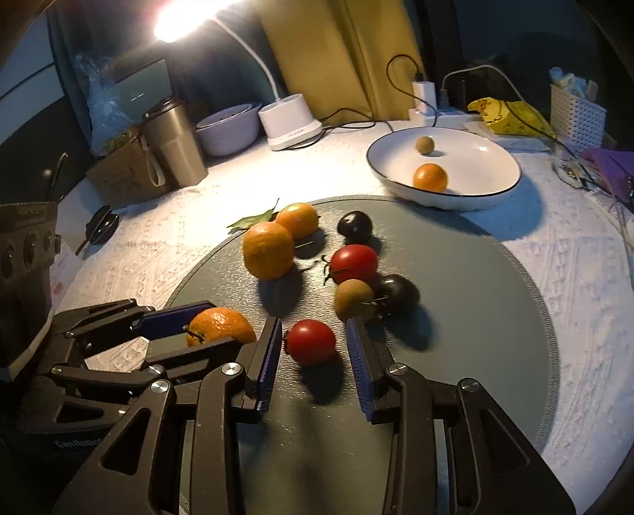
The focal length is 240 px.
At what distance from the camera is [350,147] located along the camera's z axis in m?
0.342

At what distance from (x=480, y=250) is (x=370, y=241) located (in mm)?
92

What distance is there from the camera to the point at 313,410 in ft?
0.385

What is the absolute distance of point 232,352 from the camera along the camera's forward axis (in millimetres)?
114

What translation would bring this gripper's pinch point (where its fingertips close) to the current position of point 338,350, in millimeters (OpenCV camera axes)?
(14, 19, 10)

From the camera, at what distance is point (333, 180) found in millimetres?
281

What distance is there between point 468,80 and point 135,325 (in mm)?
525

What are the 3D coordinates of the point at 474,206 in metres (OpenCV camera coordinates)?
(0.138, -0.045, 0.174)

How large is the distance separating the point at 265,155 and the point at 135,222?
0.888 feet

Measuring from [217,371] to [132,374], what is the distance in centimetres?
4.4

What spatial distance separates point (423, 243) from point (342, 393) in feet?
0.417

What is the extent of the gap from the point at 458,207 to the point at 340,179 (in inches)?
5.73

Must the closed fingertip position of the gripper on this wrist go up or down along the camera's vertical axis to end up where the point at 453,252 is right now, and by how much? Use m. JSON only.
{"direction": "up", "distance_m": 0.042}

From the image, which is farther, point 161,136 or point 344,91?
point 344,91

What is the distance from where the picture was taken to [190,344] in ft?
0.401

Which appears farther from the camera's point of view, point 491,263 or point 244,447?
point 491,263

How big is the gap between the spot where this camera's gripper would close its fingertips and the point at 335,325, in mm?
27

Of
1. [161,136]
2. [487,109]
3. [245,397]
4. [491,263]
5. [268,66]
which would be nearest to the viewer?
[245,397]

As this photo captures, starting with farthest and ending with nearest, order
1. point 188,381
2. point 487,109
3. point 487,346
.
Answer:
point 487,109 > point 487,346 > point 188,381

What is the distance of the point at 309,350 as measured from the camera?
0.124m

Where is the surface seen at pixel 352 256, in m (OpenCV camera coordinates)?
(0.025, -0.001, 0.155)

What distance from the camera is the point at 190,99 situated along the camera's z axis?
1.451 feet

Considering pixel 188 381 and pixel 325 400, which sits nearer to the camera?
pixel 188 381

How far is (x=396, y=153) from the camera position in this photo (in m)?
0.277

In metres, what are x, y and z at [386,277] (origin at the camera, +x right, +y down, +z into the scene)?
(0.044, 0.012, 0.143)

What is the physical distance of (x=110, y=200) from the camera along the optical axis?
421 millimetres

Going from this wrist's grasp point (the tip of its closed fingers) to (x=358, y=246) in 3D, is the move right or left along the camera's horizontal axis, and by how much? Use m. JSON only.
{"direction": "right", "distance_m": 0.028}
